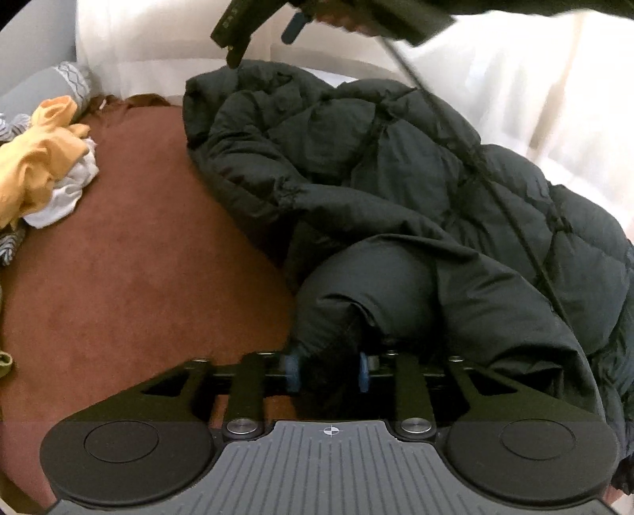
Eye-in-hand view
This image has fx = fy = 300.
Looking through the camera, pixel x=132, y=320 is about 193 mm away.
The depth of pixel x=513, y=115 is 447 mm.
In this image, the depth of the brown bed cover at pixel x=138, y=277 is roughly 218 mm.
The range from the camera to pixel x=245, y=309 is 223 mm.
